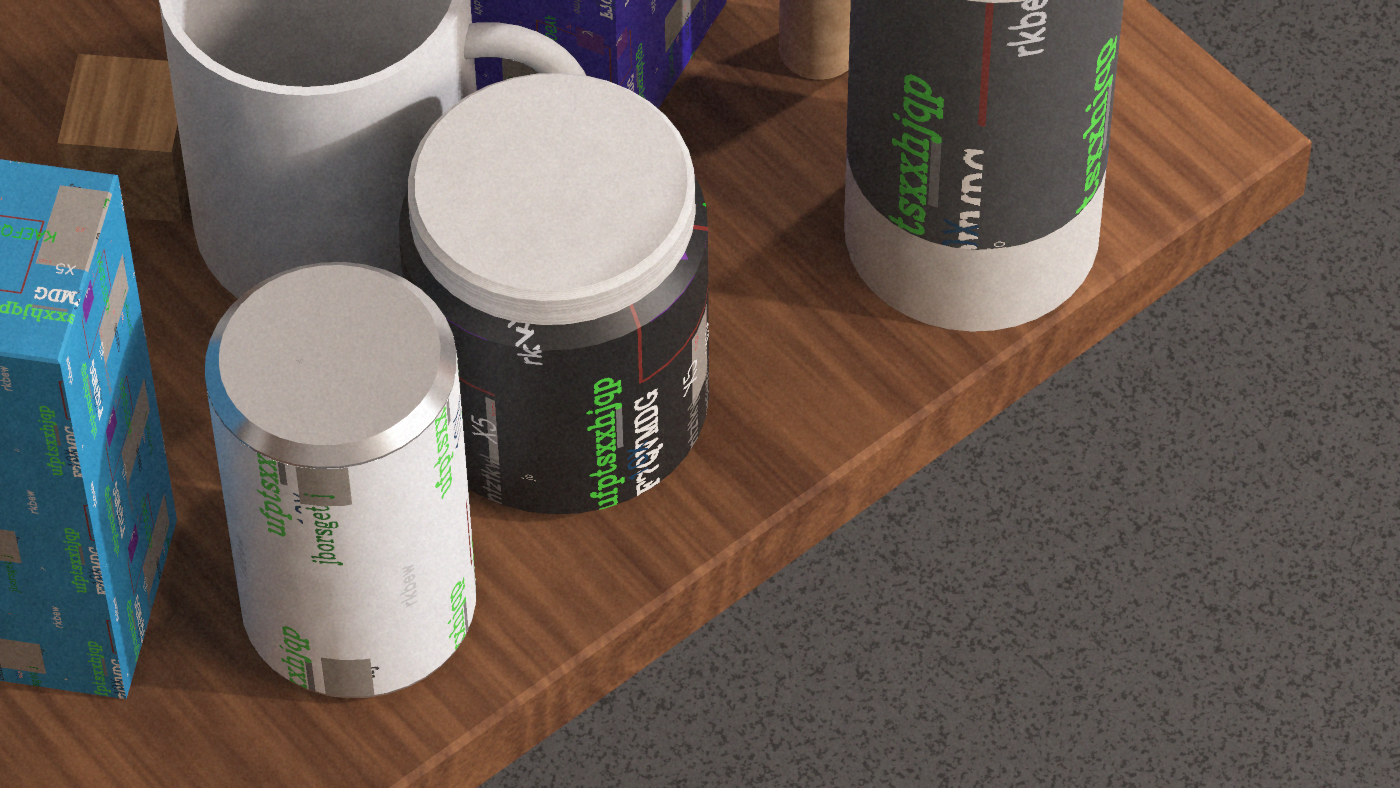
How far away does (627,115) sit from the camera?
1.32 metres

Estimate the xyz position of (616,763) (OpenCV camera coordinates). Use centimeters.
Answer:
(-3.5, 15.6, 203.9)

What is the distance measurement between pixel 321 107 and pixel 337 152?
21 millimetres

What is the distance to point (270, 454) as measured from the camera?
1244mm

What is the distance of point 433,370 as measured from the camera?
1.25 meters

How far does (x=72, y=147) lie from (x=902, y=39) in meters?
0.26

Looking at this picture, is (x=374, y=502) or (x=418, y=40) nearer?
(x=374, y=502)

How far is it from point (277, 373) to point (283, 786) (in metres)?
0.13

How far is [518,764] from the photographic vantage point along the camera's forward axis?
2039 mm

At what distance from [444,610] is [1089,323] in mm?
230

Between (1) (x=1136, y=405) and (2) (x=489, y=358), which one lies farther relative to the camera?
(1) (x=1136, y=405)

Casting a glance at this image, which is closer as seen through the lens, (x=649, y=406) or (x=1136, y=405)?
(x=649, y=406)

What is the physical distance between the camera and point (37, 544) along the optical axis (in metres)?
1.28

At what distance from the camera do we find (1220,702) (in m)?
2.05

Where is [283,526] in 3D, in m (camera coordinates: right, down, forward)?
(-0.110, 0.035, 1.269)

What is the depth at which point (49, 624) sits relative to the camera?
4.308ft

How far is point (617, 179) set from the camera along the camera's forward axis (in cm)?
131.0
